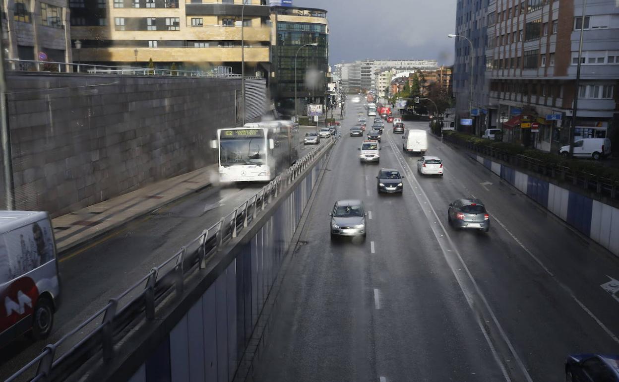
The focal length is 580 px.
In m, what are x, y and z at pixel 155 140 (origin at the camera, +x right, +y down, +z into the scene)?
(-7.85, -2.57, 29.47)

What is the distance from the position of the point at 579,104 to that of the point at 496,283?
35.3m

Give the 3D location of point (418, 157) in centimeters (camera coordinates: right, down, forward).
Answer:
(1092, -339, 5772)

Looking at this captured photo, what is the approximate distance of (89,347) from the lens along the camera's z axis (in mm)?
6641

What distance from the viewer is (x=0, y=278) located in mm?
7867

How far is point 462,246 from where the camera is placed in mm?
23922

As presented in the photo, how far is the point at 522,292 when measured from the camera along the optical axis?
712 inches

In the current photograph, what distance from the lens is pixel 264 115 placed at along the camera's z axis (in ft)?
228

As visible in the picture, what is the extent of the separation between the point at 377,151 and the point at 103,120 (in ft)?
105

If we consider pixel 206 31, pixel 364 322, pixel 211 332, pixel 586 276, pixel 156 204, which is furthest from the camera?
pixel 206 31

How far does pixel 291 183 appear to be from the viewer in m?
25.6

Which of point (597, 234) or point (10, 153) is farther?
point (597, 234)

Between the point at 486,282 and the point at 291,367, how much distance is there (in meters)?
8.65

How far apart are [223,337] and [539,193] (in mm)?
25881

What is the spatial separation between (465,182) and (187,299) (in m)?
34.3

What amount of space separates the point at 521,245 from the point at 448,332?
10.3m

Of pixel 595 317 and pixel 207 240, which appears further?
pixel 595 317

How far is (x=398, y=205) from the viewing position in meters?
32.7

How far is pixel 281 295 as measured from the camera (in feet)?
60.3

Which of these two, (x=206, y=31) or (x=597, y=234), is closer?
(x=597, y=234)

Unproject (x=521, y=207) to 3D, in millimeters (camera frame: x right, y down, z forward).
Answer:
(11796, 924, 32156)

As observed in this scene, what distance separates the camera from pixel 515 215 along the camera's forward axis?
1179 inches

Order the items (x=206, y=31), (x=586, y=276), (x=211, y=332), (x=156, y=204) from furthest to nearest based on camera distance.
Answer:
(x=206, y=31)
(x=156, y=204)
(x=586, y=276)
(x=211, y=332)
